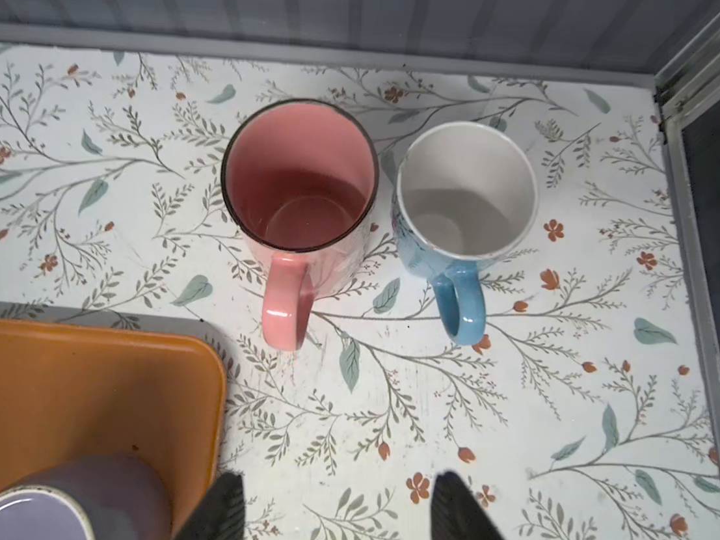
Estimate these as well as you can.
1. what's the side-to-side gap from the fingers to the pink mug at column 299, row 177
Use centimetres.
left by 2.6
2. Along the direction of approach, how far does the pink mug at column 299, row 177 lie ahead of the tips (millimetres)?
246
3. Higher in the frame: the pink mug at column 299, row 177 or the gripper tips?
the pink mug at column 299, row 177
